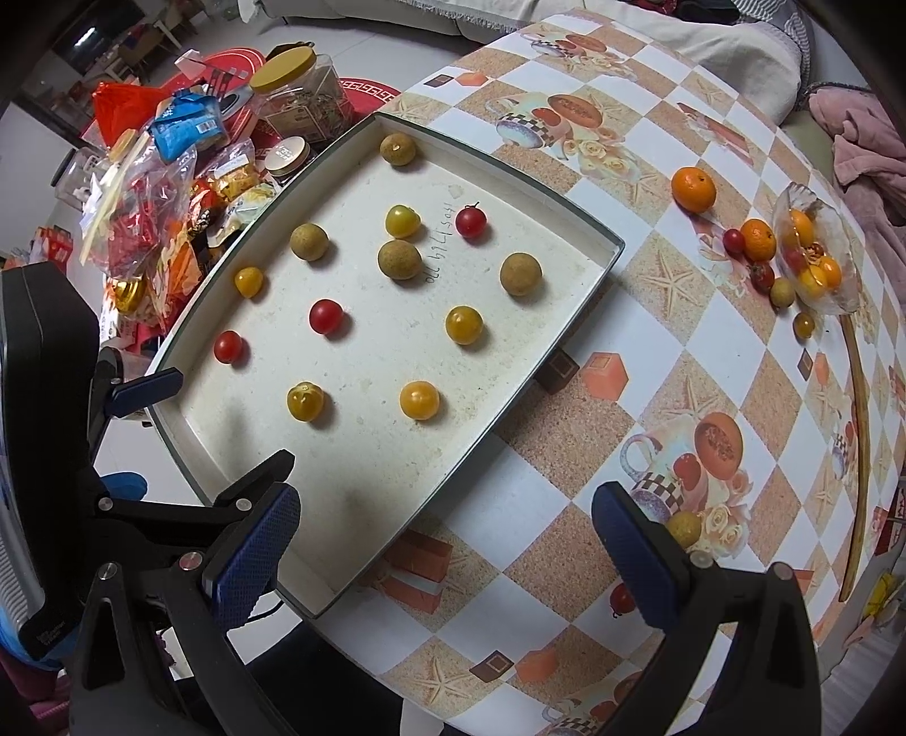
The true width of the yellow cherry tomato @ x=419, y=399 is 2 cm.
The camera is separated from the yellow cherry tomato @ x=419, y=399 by 19 cm.
